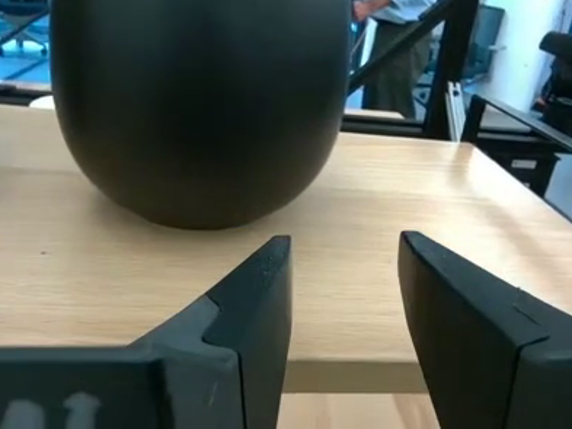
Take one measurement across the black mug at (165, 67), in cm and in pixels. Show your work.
True size ≈ 9.8 cm
Endpoints: (51, 67), (347, 67)
Size in the image = 347 − 51 = 296 px
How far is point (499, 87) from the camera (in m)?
4.530
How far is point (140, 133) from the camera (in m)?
0.145
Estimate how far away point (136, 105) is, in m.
0.141
